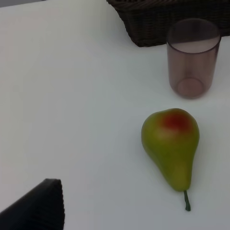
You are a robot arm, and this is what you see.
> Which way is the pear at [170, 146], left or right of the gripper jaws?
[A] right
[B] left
[A]
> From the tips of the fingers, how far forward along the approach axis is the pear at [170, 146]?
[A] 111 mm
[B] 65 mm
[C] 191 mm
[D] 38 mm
[C]
